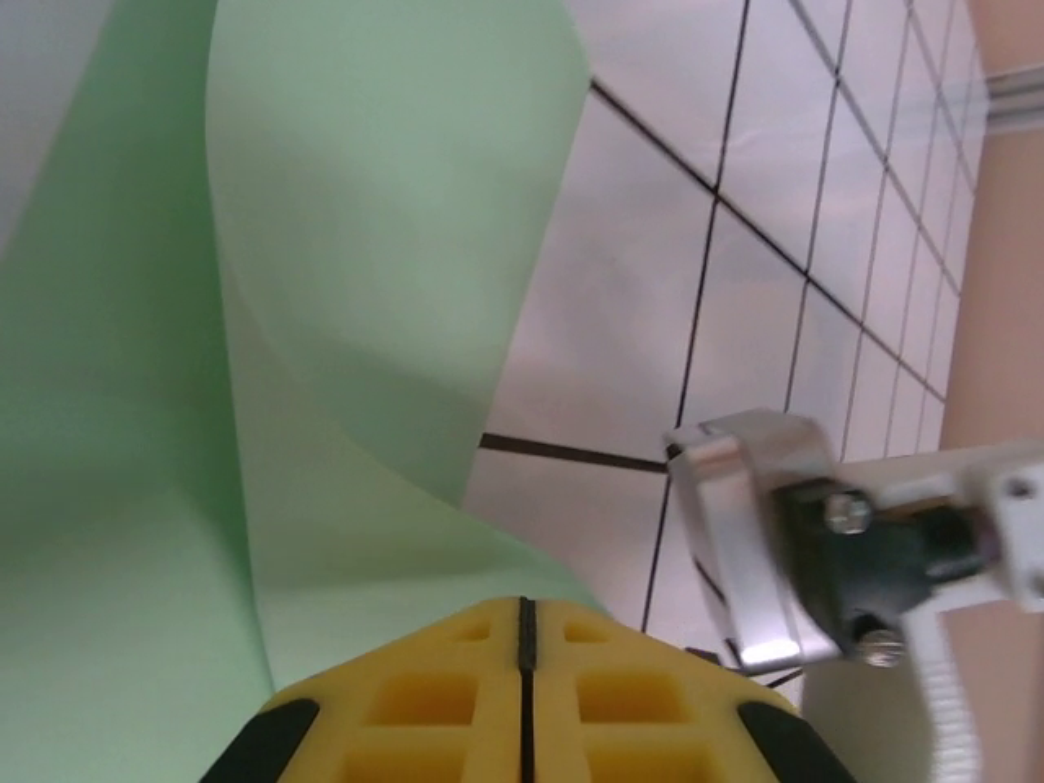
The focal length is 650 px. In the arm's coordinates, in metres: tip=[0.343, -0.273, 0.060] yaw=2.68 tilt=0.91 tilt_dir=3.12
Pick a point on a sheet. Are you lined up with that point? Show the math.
Sheet: pixel (328, 327)
Where the gripper would land if lowered straight down: (332, 548)
Error right in the image ≈ 0.002 m
Error up in the image ≈ 0.043 m
Image right, in the arm's axes = (cos(yaw), sin(yaw)) = (cos(2.68), sin(2.68)) = (-0.895, 0.445)
Image up, in the arm's axes = (-sin(yaw), cos(yaw)) = (-0.445, -0.895)
Move = error right · image right + error up · image up = 0.002 · (-0.895, 0.445) + 0.043 · (-0.445, -0.895) = (-0.021, -0.038) m
Goal = tip + move = (0.343, -0.273) + (-0.021, -0.038) = (0.322, -0.311) m
Length of the move = √((-0.021)² + (-0.038)²) = 0.043 m
Lined up (within 0.02 m)? 0.043 ≥ 0.02, so no
